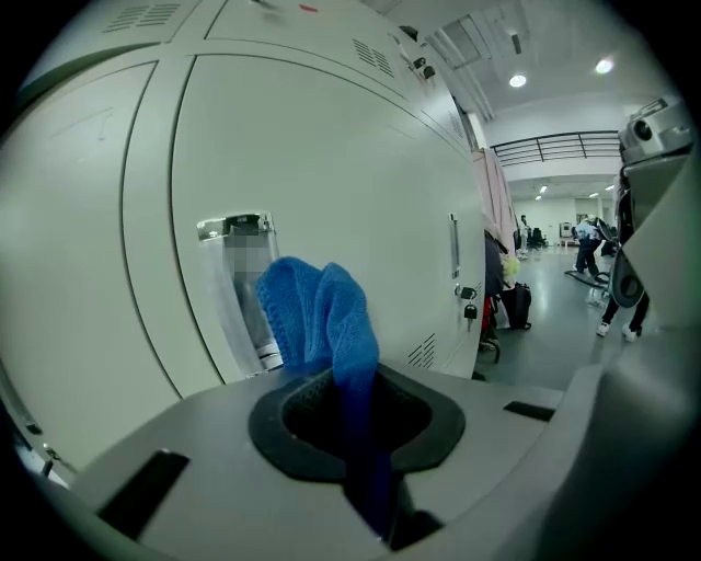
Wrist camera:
Q1. Estimate how far from the lens the blue cloth near (322, 319) is. Use m. No need to be exact.
A1. Around 0.10 meters.

Q2. Give the depth of pixel (485, 328) relative to the camera. Use m. No need to be exact.
A2. That's 0.84 meters.

Q3. How far from the camera would you say pixel (222, 294) is (m)? No need to be exact.
A3. Somewhere near 0.08 meters.

Q4. Is pixel (364, 402) less than 0.057 meters from the camera? (yes/no)
A4. no

Q5. How much is the distance from the blue cloth near (322, 319) to pixel (364, 402) (m)? No need to be exact.
A5. 0.05 meters

Q6. Quick one: depth of pixel (321, 317) (m)? No need to be exact.
A6. Its depth is about 0.10 meters.

Q7. What distance is pixel (296, 306) from the camera at (m)? No need to be exact.
A7. About 0.10 meters from the camera.

Q8. For this image, is pixel (461, 368) less than 0.2 meters away from the camera? (yes/no)
A8. no

